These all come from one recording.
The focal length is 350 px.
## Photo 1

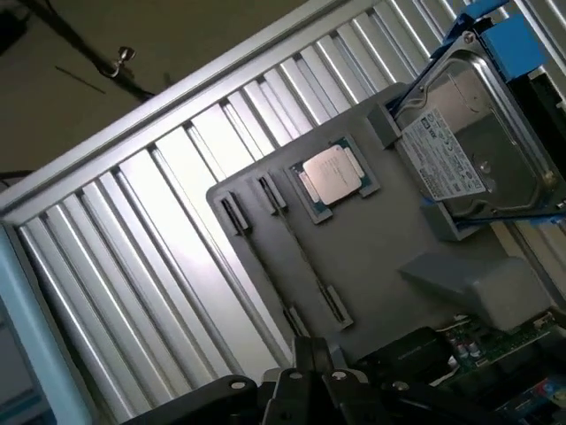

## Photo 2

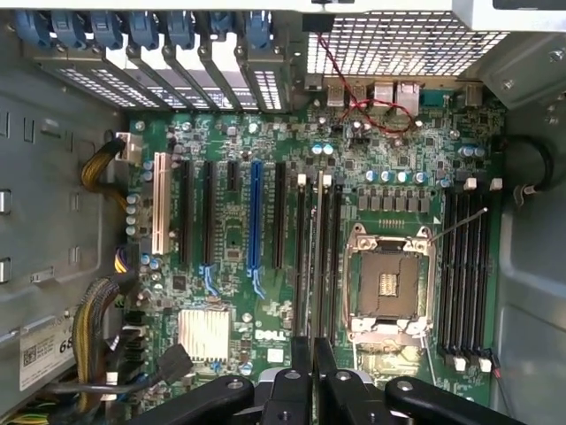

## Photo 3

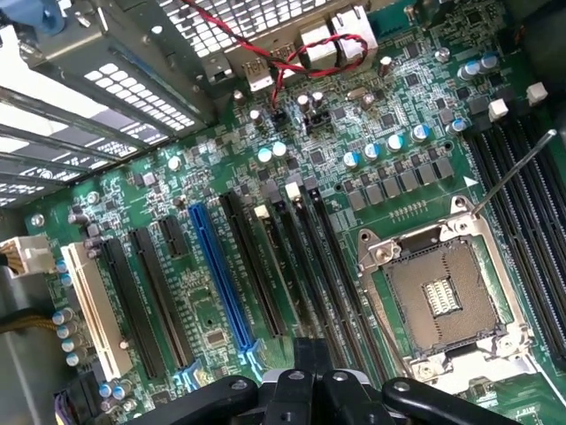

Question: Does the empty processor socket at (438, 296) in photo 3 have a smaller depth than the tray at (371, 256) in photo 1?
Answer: Yes

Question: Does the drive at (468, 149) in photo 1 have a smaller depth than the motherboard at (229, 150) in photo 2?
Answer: Yes

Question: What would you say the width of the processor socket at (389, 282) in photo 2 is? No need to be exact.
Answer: Approximately 78 mm

